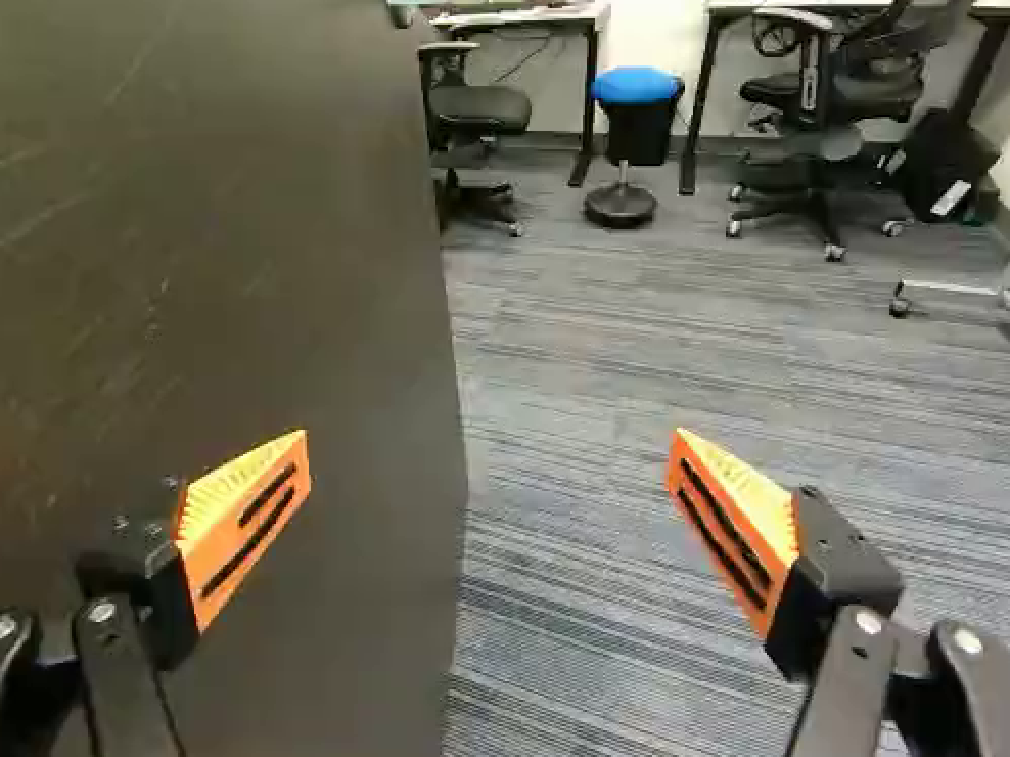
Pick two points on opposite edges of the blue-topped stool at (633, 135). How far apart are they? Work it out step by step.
Real size ≈ 61.3 cm
Opposite edges: (627, 226), (639, 67)
Apparent size = √((639 − 627)² + (226 − 67)²) = 159 px
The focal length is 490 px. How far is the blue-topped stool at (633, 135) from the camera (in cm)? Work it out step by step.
Depth = focal length × real size / apparent size = 490 × 61.3 / 159 = 188.9 cm
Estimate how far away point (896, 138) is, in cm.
239.1
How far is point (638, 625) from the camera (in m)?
0.92
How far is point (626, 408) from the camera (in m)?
1.35
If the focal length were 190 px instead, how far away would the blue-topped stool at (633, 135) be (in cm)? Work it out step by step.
Depth = focal length × real size / apparent size = 190 × 61.3 / 159 = 73.3 cm
